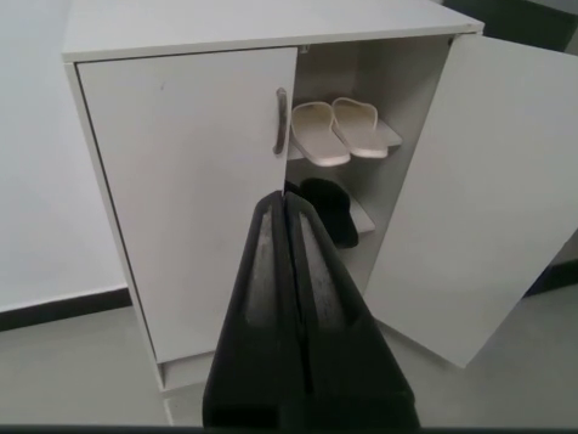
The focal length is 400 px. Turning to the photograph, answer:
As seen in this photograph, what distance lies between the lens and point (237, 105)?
469mm

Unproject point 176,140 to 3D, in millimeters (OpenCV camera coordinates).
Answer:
(-136, -92, 466)

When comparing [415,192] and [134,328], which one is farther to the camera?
[134,328]

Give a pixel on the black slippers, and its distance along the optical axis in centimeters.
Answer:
[340,210], 83.5 centimeters

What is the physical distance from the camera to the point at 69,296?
3.032ft

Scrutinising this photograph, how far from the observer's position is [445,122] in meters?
0.60

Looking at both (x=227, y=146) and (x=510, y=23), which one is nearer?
(x=227, y=146)

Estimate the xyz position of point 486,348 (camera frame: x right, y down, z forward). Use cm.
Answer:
(50.4, 33.8, 106.5)

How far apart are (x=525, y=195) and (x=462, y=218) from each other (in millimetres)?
98

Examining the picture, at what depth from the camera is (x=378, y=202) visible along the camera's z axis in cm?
81.5

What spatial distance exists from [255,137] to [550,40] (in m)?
0.46

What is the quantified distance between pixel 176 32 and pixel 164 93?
2.54 inches

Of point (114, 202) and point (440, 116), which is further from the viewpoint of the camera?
point (440, 116)

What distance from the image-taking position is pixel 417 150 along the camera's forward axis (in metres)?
0.65

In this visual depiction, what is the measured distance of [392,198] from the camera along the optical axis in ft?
2.50

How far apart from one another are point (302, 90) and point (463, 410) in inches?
31.93

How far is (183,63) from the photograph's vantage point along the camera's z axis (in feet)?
1.35

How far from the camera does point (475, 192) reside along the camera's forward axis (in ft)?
2.09
